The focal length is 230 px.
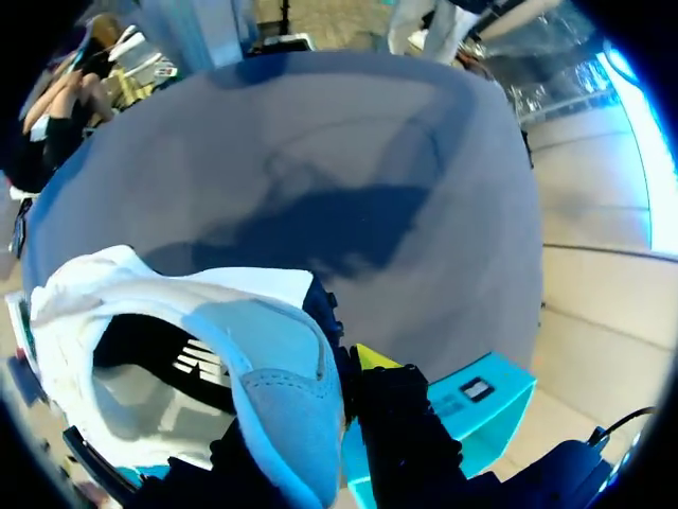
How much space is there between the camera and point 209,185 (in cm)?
26.0

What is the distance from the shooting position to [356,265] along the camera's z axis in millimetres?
305

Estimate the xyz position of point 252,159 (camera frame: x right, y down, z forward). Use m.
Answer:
(-0.115, -0.136, 0.268)

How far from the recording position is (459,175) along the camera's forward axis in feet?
1.066

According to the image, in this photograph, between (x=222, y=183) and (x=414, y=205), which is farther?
(x=414, y=205)

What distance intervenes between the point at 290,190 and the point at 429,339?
31.9cm

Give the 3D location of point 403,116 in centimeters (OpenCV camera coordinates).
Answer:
(10.7, -23.3, 29.9)

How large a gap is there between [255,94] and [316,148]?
13.9 centimetres

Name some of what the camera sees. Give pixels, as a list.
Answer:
- shoe (213,340)

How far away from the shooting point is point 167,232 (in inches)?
9.98

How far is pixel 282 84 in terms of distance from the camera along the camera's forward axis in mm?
262

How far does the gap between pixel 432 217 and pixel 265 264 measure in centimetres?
25.5

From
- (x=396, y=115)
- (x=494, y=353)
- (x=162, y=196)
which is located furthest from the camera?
(x=494, y=353)

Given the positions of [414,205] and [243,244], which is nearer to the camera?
[243,244]

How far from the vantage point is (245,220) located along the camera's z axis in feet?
0.899

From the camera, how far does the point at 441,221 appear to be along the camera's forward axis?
324 mm

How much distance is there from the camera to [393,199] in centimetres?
30.7

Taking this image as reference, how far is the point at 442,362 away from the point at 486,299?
0.147 meters
